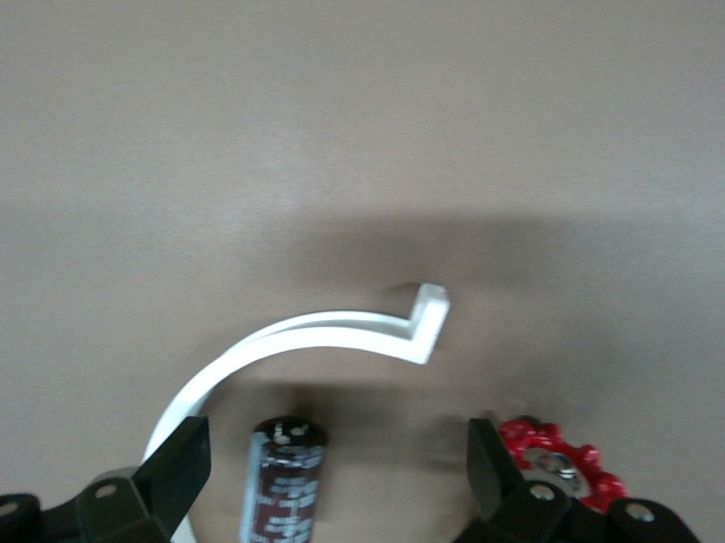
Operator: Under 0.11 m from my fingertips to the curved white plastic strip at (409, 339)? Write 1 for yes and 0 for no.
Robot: 1
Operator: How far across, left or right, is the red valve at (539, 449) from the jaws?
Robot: It's 7.6 cm to the right.
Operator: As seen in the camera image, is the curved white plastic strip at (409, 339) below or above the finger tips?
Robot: The curved white plastic strip at (409, 339) appears above the finger tips in the camera image.
